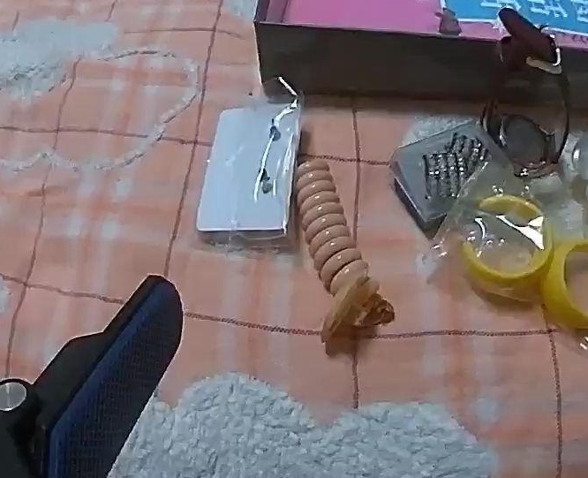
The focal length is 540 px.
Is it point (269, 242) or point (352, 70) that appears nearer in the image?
point (269, 242)

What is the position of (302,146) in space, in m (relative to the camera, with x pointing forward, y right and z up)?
(0.249, 0.004, 0.043)

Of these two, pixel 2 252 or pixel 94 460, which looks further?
pixel 2 252

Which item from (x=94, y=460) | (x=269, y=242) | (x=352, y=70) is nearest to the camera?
(x=94, y=460)

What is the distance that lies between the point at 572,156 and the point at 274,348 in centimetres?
15.8

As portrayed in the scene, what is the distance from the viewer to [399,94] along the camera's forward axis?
0.257 metres

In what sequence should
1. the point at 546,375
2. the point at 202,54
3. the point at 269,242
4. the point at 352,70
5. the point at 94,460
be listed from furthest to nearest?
the point at 202,54 → the point at 352,70 → the point at 269,242 → the point at 546,375 → the point at 94,460

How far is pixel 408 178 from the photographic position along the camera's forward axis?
0.729 ft

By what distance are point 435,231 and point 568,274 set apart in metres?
0.059

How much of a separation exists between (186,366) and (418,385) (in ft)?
0.287

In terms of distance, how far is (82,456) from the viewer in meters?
0.077

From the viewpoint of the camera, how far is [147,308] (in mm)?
105

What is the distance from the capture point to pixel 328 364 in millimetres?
202

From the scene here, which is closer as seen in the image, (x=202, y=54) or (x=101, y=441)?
(x=101, y=441)

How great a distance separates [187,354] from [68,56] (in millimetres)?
188

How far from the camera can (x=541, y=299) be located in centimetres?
19.8

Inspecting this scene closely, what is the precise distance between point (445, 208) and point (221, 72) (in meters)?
0.137

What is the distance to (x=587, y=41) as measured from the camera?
0.279 metres

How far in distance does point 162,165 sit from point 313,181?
7.2 cm

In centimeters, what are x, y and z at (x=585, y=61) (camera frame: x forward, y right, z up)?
(22.2, 13.8, 8.2)

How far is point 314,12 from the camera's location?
29.8 centimetres

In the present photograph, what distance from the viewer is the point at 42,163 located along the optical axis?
0.251m

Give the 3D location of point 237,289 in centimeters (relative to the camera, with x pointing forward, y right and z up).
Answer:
(21.7, -2.3, -2.0)
